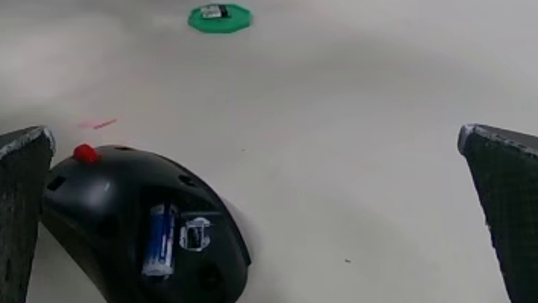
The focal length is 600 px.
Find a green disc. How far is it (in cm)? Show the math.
Location: (215, 17)
Endpoints: (189, 18), (251, 18)
Size in pixels = 251 - 189 = 62 px
Actual size: about 4.5 cm
Depth = focal length * actual size / size in pixels = 600 * 4.5 / 62 = 43.5 cm
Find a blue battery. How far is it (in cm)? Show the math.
Location: (163, 215)
Endpoints: (157, 276), (162, 205)
Size in pixels = sqrt((162 - 157)^2 + (276 - 205)^2) = 71 px
Actual size: about 2.8 cm
Depth = focal length * actual size / size in pixels = 600 * 2.8 / 71 = 23.7 cm
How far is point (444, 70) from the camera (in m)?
0.370
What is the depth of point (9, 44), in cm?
41.6
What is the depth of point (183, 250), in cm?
22.2
